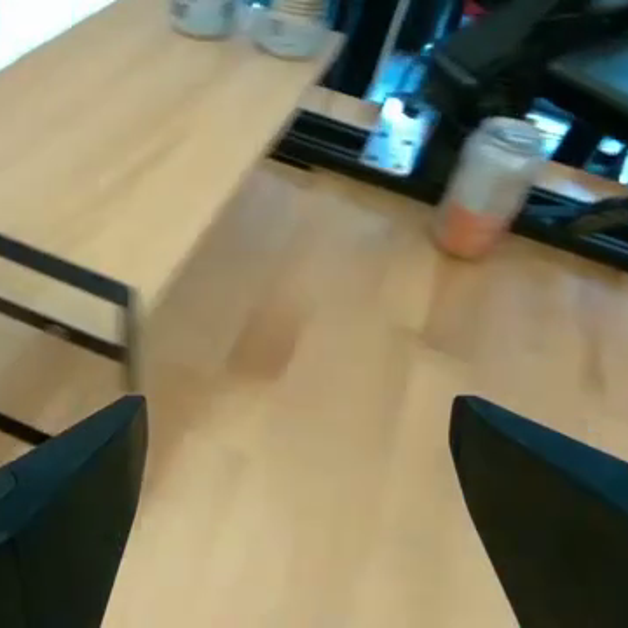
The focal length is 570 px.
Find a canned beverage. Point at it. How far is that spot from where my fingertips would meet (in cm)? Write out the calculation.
Where the fingertips would meet: at (296, 418), depth: about 11.0 cm
Canned beverage: at (501, 156), depth: about 47.6 cm
Forward = object depth - fingertip depth = 47.6 - 11.0 = 36.6 cm
Right of the fingertips: about 20.8 cm
Down from the fingertips: about -15.8 cm
Distance = sqrt(forward^2 + right^2 + down^2) = sqrt(36.6^2 + 20.8^2 + (-15.8)^2) = 45.0 cm
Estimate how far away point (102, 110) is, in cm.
37.4
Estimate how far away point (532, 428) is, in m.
0.088
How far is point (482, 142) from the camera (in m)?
0.485
